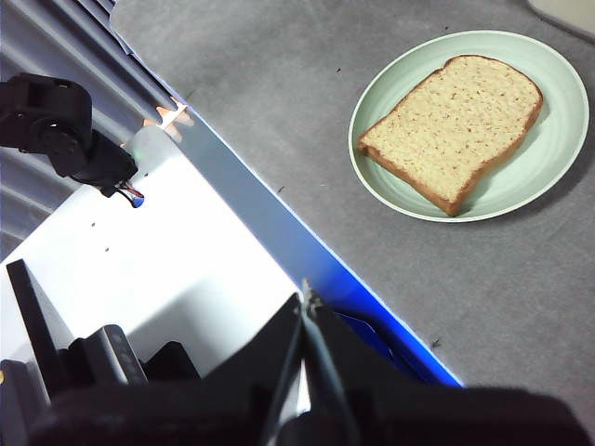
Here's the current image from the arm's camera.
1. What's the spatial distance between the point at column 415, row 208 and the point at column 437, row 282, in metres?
~0.068 metres
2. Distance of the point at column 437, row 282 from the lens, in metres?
~0.350 metres
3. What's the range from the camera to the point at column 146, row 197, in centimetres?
~51.1 centimetres
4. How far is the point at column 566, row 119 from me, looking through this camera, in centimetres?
~35.1 centimetres
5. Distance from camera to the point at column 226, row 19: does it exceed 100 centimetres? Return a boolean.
false
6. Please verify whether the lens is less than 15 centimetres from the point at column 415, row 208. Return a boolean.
false
